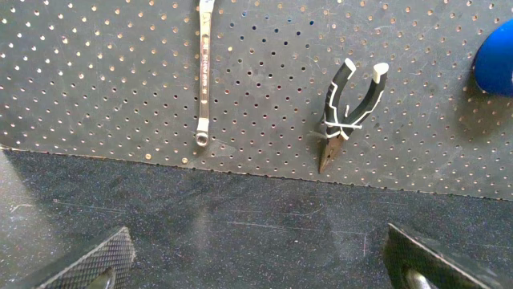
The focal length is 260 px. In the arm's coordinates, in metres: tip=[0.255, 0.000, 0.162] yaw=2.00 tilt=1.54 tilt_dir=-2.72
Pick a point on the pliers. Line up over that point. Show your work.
Pliers: at (342, 124)
Where the gripper would land: below the picture
Error right in the picture ~ 0.102 m
Error up in the picture ~ 0.224 m
Picture right, in the arm's axes = (cos(yaw), sin(yaw)) = (cos(2.00), sin(2.00)) = (-0.416, 0.909)
Picture up, in the arm's axes = (-sin(yaw), cos(yaw)) = (-0.909, -0.416)
Move = error right * picture right + error up * picture up = 0.102 * (-0.416, 0.909) + 0.224 * (-0.909, -0.416) = (-0.246, 0.000) m
Target = tip + move = (0.255, 0.000) + (-0.246, 0.000) = (0.009, 0.000) m
Distance to move = sqrt((-0.246)**2 + 0.000**2) = 0.246 m
Lined up already (within 0.02 m)? 0.246 >= 0.02, so no
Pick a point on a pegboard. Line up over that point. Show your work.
Pegboard: at (100, 61)
Where the gripper would land: below the picture
Error right in the picture ~ -0.199 m
Error up in the picture ~ 0.245 m
Picture right, in the arm's axes = (cos(yaw), sin(yaw)) = (cos(2.00), sin(2.00)) = (-0.416, 0.909)
Picture up, in the arm's axes = (-sin(yaw), cos(yaw)) = (-0.909, -0.416)
Move = error right * picture right + error up * picture up = -0.199 * (-0.416, 0.909) + 0.245 * (-0.909, -0.416) = (-0.140, -0.283) m
Target = tip + move = (0.255, 0.000) + (-0.140, -0.283) = (0.115, -0.283) m
Distance to move = sqrt((-0.140)**2 + (-0.283)**2) = 0.316 m
Lined up already (within 0.02 m)? 0.316 >= 0.02, so no
